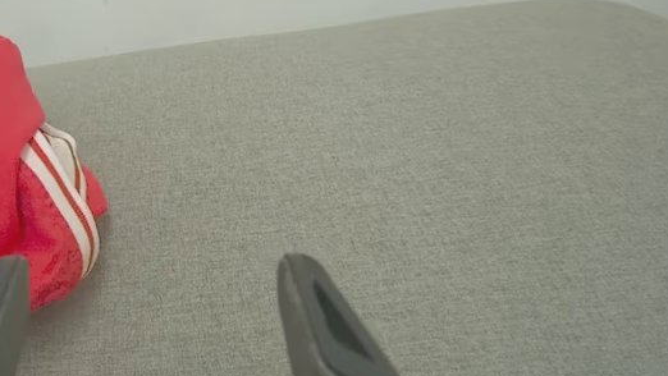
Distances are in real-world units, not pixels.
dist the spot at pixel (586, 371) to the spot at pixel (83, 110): 282 mm.
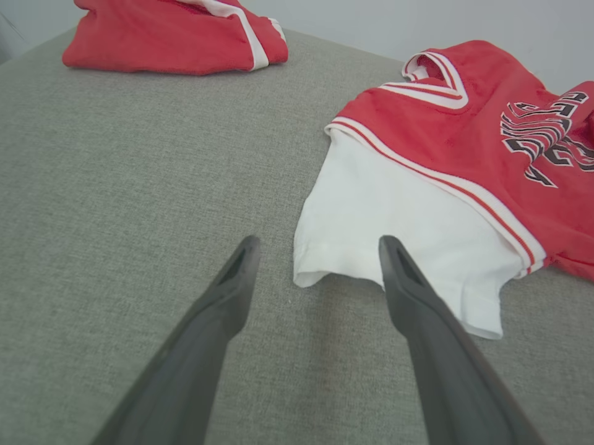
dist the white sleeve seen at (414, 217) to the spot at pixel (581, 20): 559 mm.
